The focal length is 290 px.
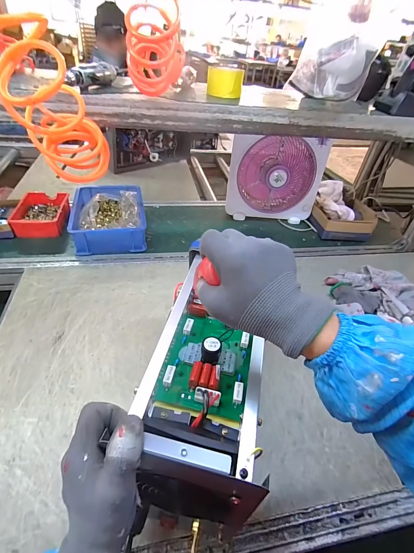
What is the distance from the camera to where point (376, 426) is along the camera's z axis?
226 mm

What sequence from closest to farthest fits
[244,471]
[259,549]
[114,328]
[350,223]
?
1. [244,471]
2. [259,549]
3. [114,328]
4. [350,223]

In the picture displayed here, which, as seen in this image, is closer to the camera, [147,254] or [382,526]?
[382,526]

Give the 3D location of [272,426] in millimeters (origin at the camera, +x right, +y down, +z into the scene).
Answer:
(118, 267, 513)

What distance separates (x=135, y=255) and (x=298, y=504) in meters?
0.71

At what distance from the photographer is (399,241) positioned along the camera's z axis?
41.71 inches

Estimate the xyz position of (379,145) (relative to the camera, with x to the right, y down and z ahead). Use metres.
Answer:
(0.690, -0.523, 1.155)

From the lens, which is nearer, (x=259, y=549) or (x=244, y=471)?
(x=244, y=471)

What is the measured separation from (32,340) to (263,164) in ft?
2.80

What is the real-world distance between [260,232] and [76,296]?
0.66 m

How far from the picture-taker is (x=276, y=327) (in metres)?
0.25

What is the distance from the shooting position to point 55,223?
0.88m

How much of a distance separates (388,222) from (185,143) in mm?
1054

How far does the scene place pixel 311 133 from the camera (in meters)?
0.74

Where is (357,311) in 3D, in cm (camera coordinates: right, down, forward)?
(36.0, 8.2, 68.6)

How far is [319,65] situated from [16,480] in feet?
2.95

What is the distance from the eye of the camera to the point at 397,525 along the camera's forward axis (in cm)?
43.5

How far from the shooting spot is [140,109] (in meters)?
0.63

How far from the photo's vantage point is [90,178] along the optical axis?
0.53m

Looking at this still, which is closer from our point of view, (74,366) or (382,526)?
(382,526)

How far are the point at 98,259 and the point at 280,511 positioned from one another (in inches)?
28.03

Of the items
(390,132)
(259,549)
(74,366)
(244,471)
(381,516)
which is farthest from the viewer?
(390,132)

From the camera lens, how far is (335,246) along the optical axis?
1.04 m
